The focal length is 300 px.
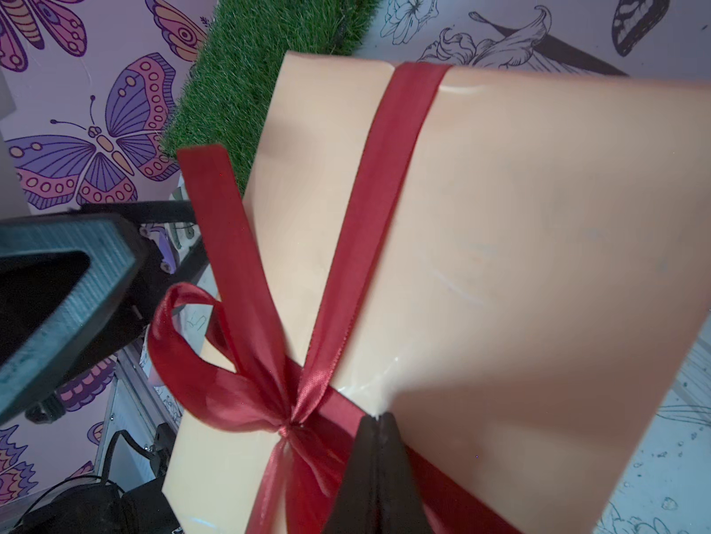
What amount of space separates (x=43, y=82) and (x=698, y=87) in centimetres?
64.2

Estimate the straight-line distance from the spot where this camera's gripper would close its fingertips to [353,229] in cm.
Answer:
6.3

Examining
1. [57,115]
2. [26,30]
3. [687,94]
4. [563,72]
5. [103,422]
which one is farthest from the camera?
[103,422]

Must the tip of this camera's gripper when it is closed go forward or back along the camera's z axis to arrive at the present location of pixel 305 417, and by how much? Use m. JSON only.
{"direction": "forward", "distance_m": 0.018}

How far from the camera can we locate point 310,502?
0.342 feet

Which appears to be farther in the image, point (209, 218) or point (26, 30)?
point (26, 30)

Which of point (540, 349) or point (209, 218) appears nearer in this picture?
point (540, 349)

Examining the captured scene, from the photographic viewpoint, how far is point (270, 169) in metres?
0.136

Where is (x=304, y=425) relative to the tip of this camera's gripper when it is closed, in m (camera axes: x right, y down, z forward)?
(-0.026, 0.007, 0.021)

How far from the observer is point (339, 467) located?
103mm

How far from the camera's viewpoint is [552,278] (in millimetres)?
74

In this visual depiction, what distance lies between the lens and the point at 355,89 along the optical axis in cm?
11.0

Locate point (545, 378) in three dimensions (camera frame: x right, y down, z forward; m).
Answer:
(0.049, 0.027, 0.075)

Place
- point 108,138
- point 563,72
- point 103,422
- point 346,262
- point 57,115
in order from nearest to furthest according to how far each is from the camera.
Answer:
point 346,262 < point 563,72 < point 57,115 < point 108,138 < point 103,422

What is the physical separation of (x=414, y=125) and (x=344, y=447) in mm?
105

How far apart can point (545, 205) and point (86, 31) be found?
2.051 feet

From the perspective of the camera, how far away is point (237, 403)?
0.120 metres

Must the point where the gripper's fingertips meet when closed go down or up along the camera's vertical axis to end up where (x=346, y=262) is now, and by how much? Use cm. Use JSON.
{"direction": "up", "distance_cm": 5.1}

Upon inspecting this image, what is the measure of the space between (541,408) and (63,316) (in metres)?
0.141

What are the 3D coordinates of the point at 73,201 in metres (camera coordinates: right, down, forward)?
(-0.431, -0.094, 0.488)

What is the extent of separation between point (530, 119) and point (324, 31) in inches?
10.39

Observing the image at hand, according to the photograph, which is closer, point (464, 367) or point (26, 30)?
point (464, 367)

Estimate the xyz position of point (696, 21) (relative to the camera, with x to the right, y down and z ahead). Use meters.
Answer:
(0.181, -0.121, 0.144)

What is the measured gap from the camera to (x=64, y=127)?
45.5 centimetres

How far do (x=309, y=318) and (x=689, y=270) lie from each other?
4.24 inches

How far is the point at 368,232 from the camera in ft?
0.342

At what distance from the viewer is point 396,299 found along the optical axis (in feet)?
0.324
